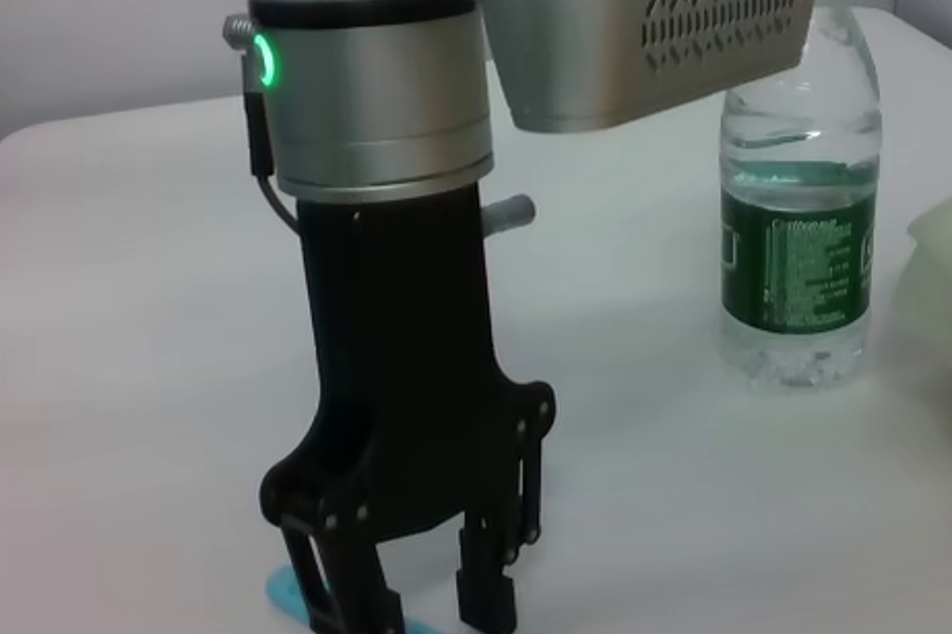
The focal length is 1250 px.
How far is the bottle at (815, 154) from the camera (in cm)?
46.2
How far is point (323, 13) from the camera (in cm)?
30.3
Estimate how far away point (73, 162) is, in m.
0.739
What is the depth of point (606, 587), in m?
0.416
